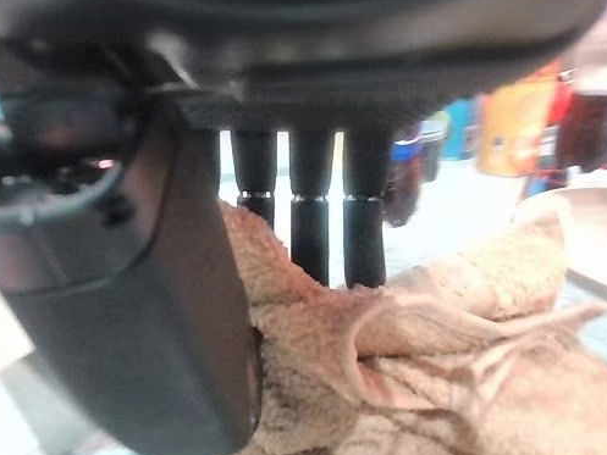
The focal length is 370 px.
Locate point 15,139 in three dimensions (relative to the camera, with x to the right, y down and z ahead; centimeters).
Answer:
(-4.2, -1.3, 5.1)

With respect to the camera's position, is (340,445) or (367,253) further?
(367,253)

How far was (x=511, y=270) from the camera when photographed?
0.106 metres

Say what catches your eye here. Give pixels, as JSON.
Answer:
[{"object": "beige terry cloth", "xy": [464, 404]}]

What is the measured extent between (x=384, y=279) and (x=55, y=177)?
105 millimetres

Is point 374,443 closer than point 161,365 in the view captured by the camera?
No

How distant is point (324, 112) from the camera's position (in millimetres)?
71

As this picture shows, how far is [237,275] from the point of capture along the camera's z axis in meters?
0.079

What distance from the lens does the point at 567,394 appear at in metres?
0.100

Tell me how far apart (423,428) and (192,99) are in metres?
0.092

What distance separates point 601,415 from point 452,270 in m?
0.050

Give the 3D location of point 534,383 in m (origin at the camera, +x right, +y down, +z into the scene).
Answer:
(0.059, 0.040, 0.100)

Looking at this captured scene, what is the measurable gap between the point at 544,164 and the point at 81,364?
503 millimetres

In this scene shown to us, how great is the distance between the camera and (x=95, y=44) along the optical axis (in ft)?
0.157

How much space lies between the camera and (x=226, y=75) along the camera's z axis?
5.4 cm

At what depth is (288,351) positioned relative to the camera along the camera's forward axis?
0.268 ft

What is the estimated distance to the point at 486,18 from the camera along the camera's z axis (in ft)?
0.161

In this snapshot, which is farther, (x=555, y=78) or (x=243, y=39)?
(x=555, y=78)
